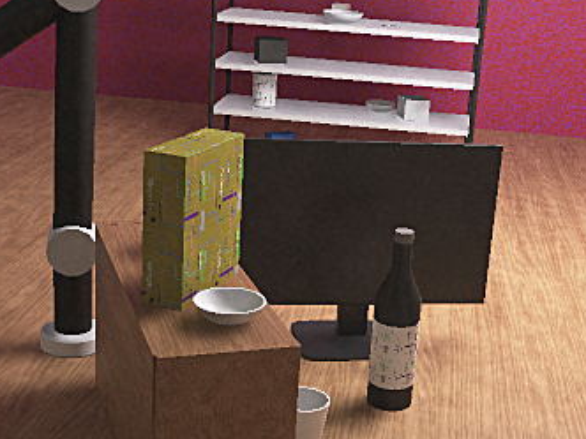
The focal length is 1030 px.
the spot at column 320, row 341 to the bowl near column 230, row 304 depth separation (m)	0.59
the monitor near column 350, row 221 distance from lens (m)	1.87
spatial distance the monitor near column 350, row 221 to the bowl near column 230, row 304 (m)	0.58
